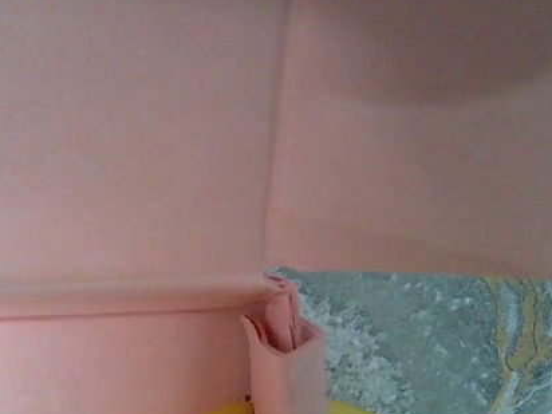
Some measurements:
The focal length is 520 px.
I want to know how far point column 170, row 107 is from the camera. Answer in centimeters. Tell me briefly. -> Looking through the camera, point column 170, row 107 is about 9.8 centimeters away.
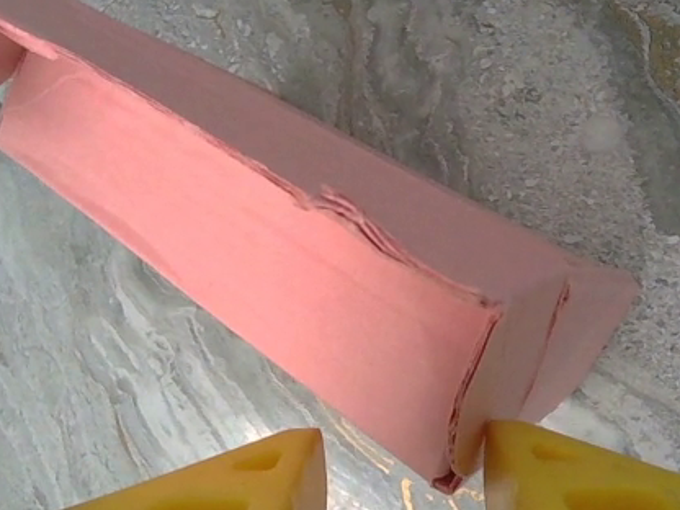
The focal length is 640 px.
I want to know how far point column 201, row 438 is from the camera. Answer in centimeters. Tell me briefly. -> Looking through the camera, point column 201, row 438 is about 26.2 centimeters away.
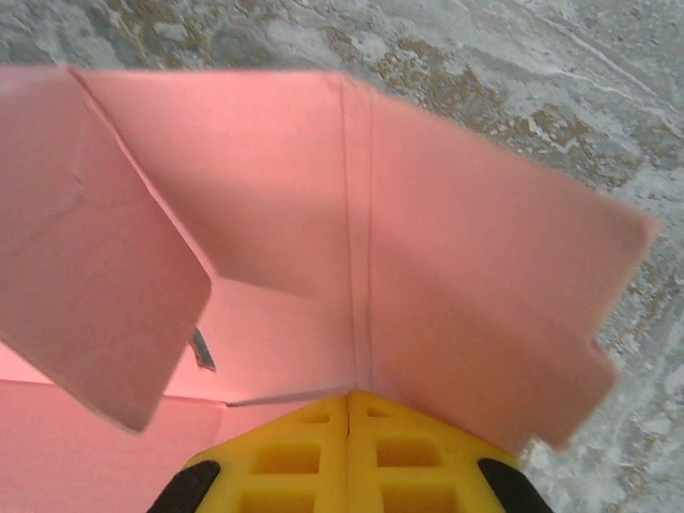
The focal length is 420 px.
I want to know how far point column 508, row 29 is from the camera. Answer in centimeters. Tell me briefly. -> Looking through the camera, point column 508, row 29 is about 18.7 centimeters away.
